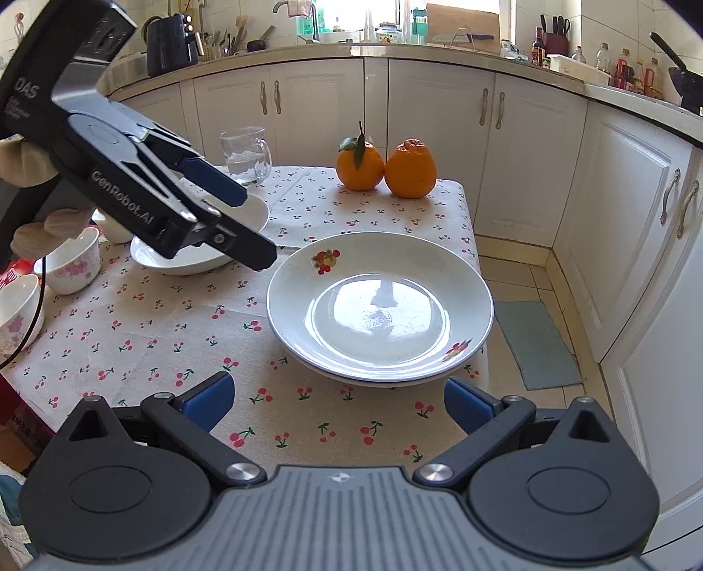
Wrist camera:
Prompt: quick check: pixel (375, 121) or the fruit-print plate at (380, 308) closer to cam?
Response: fruit-print plate at (380, 308)

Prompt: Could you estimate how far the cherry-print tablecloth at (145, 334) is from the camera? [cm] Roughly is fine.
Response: 27

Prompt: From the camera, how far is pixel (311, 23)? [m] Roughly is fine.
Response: 1.14

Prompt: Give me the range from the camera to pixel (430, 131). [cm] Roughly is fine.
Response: 104

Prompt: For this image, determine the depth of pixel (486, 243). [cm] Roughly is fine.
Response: 126

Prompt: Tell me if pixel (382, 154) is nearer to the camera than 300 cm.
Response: Yes.

